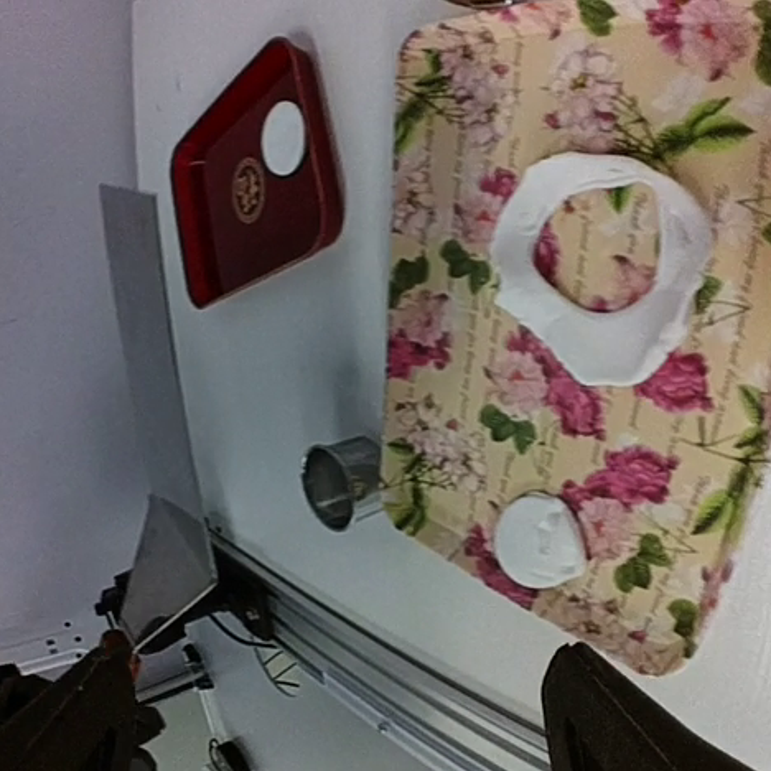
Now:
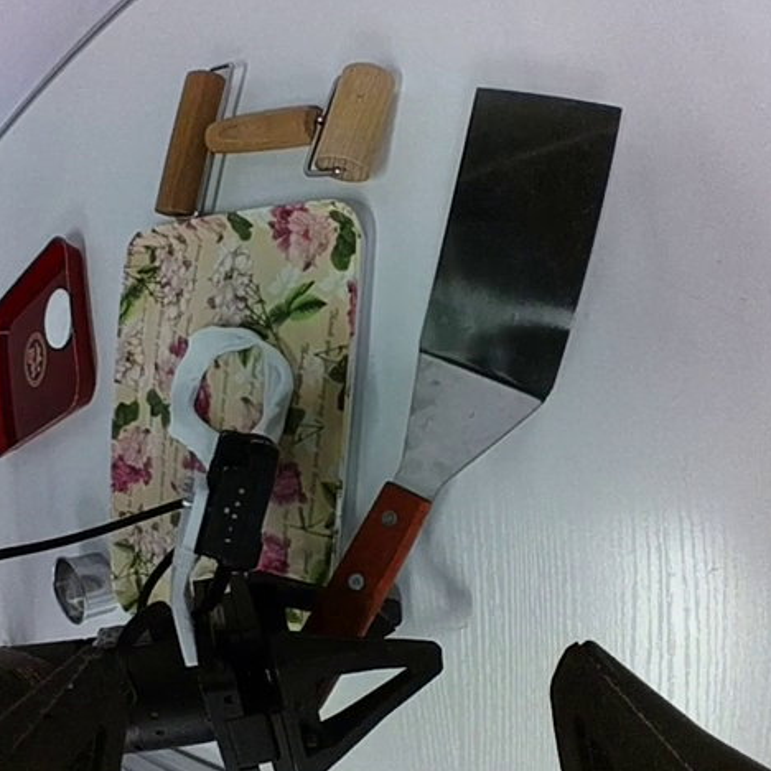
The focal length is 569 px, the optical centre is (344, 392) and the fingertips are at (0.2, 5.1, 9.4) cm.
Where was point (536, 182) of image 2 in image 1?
out of view
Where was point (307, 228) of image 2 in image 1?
[708, 22]
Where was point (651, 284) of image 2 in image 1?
out of view
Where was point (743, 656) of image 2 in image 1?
out of view
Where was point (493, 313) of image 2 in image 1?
out of view
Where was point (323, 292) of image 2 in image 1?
[747, 114]
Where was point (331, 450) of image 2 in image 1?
[760, 341]
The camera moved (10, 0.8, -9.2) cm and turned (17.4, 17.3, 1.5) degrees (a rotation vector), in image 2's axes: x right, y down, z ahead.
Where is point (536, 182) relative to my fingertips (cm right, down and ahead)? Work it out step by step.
Same point in image 1: out of view, so can't triangulate
Depth ~ 23.1 cm
Right of the camera ~ 8.5 cm
Down from the camera ~ -9.3 cm
Offset = (right, down, depth) - fingertips = (8.5, -9.3, 23.1) - (0.2, 5.1, 9.4) = (8.3, -14.4, 13.7) cm
Between the fingers? no
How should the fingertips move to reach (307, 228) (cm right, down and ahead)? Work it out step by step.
Same point in image 1: (708, 22)
Lens distortion: too large to triangulate
Depth ~ 31.3 cm
Right of the camera ~ -2.1 cm
Down from the camera ~ -9.3 cm
Offset = (right, down, depth) - fingertips = (-2.1, -9.3, 31.3) - (0.2, 5.1, 9.4) = (-2.3, -14.4, 21.9) cm
Between the fingers? no
